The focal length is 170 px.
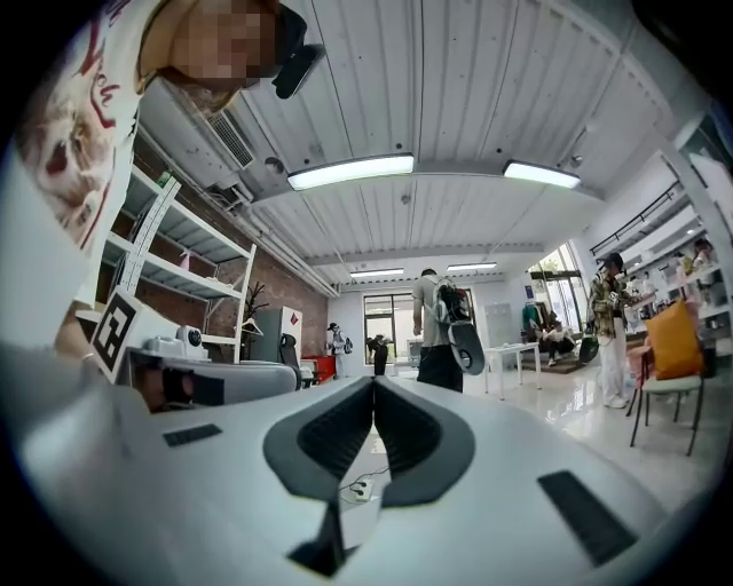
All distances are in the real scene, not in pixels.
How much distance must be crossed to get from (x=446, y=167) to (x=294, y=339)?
113.53 inches

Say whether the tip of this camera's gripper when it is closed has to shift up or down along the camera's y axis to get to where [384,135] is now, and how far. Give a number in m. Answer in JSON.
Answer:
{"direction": "up", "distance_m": 1.651}

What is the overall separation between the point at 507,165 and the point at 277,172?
2.27m

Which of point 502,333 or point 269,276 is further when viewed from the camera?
point 502,333

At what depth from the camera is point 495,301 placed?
4.41 meters

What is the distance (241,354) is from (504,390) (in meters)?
4.00

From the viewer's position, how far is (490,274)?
4.64 metres

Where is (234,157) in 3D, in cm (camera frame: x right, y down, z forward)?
(-133.8, -131.1, 115.2)

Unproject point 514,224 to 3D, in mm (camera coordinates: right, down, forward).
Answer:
(2690, -1275, 2602)

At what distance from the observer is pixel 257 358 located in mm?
2053

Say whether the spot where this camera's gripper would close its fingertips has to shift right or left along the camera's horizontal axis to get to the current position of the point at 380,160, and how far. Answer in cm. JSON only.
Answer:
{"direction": "right", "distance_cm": 8.4}

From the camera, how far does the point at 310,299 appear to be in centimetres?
440.1

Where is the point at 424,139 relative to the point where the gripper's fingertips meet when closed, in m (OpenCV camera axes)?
(0.552, -1.661, 1.315)

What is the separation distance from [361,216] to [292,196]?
43.51 inches

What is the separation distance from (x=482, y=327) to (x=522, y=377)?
176.5 cm

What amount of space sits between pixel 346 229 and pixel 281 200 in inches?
46.09

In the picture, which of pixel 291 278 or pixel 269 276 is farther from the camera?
pixel 291 278

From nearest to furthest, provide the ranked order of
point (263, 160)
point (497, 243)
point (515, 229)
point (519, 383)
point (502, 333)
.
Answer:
point (263, 160), point (519, 383), point (515, 229), point (497, 243), point (502, 333)

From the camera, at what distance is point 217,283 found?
1198mm

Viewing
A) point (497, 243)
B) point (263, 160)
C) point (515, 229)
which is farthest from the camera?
point (497, 243)

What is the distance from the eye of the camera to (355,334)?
489.4cm

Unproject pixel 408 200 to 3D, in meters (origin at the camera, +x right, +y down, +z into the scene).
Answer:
(0.513, -1.303, 2.271)

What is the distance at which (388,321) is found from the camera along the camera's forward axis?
4.86 m

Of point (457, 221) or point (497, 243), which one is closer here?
point (457, 221)

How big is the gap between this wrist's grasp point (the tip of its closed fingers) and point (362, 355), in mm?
4962

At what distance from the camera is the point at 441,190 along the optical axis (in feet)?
6.91

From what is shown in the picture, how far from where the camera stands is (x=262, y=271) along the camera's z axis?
267.5 cm
